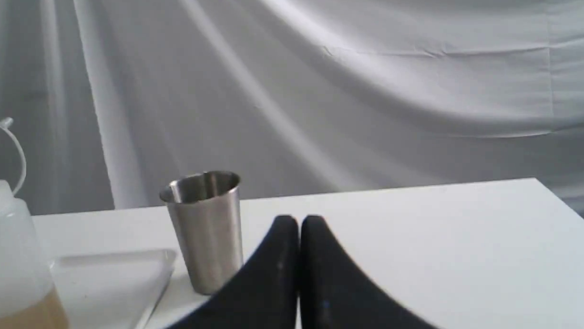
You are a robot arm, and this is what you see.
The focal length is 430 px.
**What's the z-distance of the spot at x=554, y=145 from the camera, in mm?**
about 1118 millimetres

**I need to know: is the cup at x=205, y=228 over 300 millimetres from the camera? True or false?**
true

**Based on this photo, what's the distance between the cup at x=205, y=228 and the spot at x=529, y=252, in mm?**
about 391 millimetres

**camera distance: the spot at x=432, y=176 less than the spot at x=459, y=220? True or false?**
false

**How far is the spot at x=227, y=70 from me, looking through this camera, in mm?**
about 1142 millimetres

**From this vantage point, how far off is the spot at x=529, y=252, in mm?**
about 526 millimetres

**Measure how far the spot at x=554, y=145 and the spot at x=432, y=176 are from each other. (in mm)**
about 314 millimetres

